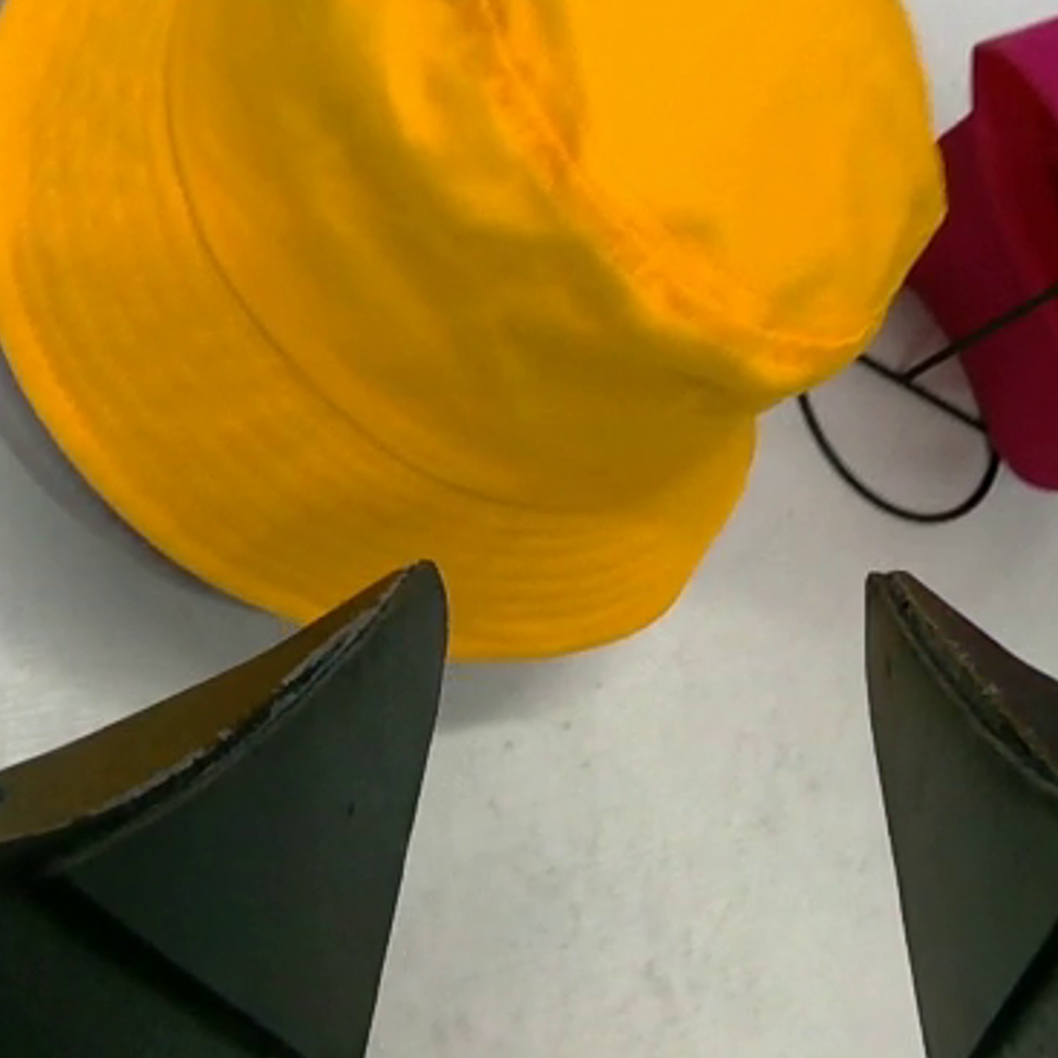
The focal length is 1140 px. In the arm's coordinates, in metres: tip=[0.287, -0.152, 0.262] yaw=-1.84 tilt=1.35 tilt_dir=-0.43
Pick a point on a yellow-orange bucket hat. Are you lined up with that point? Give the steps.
Yellow-orange bucket hat: at (445, 162)
Going straight down, the gripper lands at: (208, 783)
Gap right in the image ≈ -0.024 m (as if seen from straight overhead; perspective puts the point's pixel right of the landing spot)
Gap up in the image ≈ 0.079 m
Image right, in the arm's axes = (cos(yaw), sin(yaw)) = (cos(-1.84), sin(-1.84)) = (-0.266, -0.964)
Image up, in the arm's axes = (-sin(yaw), cos(yaw)) = (0.964, -0.266)
Move = gap right × image right + gap up × image up = -0.024 × (-0.266, -0.964) + 0.079 × (0.964, -0.266) = (0.083, 0.002) m
New position = tip + move = (0.287, -0.152) + (0.083, 0.002) = (0.370, -0.150) m
Length of the move = √(0.083² + 0.002²) = 0.083 m
Lined up (within 0.02 m)? 0.083 ≥ 0.02, so no
